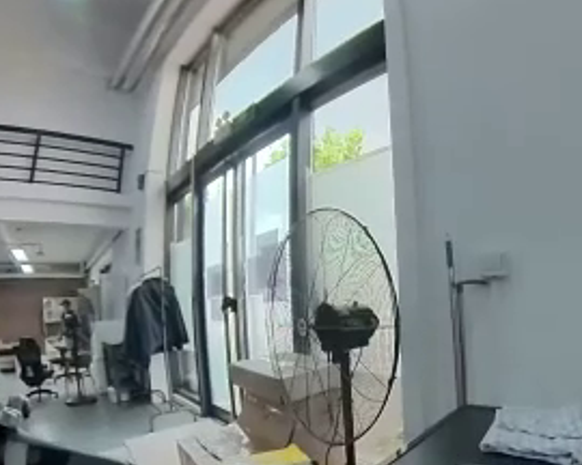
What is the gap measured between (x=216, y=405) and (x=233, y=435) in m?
1.615

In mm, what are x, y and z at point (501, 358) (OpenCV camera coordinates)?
(642, 377, 811)

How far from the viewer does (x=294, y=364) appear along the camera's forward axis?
155.9 cm

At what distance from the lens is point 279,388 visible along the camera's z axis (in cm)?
135.5

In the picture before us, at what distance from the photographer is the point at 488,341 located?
0.857 metres

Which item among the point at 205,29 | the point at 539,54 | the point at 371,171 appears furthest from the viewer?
the point at 205,29

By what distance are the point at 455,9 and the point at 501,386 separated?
1449 mm

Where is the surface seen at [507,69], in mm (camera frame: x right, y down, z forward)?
(691, -601, 938)

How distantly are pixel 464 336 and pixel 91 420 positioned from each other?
3.890 metres

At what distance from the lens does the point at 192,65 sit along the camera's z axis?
4335 mm

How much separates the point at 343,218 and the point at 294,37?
1.674 meters

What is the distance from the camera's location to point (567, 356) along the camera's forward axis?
2.144 ft

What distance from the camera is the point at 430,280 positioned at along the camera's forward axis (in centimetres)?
105.7

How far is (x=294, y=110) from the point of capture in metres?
2.238

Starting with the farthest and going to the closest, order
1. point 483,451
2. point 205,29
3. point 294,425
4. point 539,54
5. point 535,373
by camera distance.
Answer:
point 205,29, point 294,425, point 539,54, point 535,373, point 483,451

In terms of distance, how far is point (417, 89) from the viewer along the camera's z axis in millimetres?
1220

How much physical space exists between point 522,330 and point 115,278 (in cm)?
498.1

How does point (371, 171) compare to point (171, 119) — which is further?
point (171, 119)

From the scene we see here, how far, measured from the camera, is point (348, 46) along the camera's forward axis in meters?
1.941

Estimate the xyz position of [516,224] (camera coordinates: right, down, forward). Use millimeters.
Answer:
(676, -51, 851)

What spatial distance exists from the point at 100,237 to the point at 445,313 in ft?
19.074

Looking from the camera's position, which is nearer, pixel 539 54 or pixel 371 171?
pixel 539 54

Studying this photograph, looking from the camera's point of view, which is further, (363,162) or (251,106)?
(251,106)
